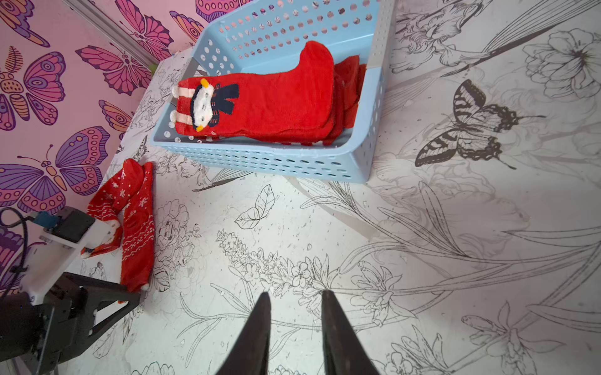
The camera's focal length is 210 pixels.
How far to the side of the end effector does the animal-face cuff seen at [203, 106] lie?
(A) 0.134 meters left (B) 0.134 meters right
A
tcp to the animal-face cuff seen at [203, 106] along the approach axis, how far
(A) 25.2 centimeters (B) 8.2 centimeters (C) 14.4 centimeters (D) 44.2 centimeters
A
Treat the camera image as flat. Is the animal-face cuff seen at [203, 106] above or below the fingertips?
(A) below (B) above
B
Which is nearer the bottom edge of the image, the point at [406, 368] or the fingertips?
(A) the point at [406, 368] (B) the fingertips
A
